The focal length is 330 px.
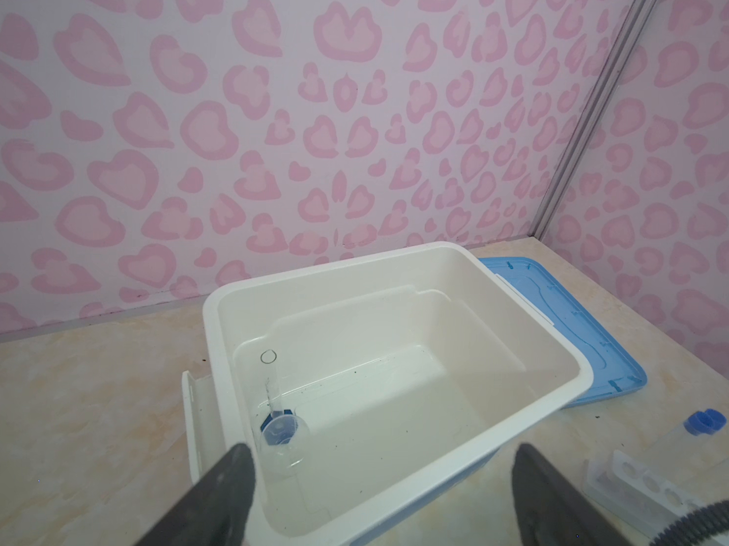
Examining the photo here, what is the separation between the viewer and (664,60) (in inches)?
24.38

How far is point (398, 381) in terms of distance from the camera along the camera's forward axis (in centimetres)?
47.5

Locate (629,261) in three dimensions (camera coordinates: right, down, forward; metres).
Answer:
(0.613, -0.024, 0.730)

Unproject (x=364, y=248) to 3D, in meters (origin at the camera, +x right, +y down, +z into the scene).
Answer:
(0.000, -0.048, 0.690)

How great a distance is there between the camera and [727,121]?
1.831ft

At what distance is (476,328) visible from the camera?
1.404ft

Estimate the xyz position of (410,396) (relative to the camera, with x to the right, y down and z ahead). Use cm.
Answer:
(6.5, 16.3, 45.9)

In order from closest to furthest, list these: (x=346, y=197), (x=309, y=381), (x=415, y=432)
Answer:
(x=415, y=432) < (x=309, y=381) < (x=346, y=197)

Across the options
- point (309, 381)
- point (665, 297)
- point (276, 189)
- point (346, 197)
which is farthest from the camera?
point (665, 297)

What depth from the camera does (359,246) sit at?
681 mm

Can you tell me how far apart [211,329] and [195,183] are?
280mm

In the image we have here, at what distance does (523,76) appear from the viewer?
0.624m

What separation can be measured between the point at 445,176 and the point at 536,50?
0.875 ft

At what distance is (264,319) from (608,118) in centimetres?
84.2

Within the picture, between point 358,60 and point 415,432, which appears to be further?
point 358,60

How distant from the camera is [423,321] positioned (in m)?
0.501

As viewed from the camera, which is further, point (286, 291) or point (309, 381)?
point (309, 381)

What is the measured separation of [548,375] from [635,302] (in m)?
0.581

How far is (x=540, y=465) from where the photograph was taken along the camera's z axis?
7.8cm

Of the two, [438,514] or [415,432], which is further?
[415,432]

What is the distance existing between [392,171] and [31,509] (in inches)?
24.04

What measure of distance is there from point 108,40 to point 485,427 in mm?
621

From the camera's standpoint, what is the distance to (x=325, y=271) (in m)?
0.375
